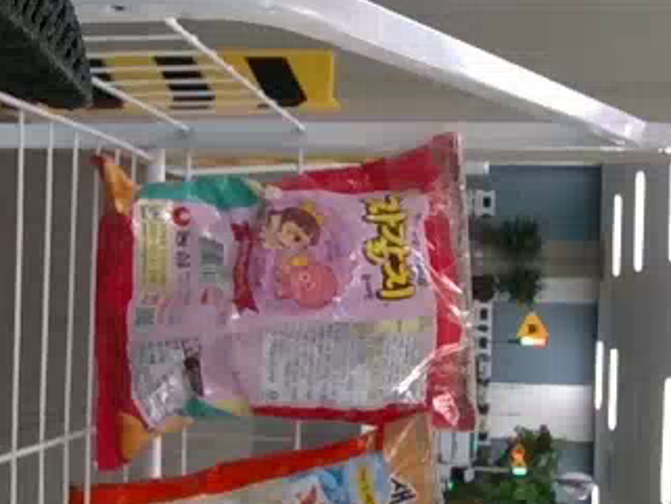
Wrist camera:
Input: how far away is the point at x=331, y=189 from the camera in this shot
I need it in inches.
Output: Estimated at 19.3 in.
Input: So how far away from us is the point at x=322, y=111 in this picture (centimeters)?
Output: About 167.9 cm.
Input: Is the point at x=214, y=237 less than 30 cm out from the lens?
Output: No
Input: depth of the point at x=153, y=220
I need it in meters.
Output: Around 0.463 m.
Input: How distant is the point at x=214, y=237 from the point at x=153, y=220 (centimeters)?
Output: That's roughly 3.4 cm.
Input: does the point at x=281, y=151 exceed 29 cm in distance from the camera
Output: Yes
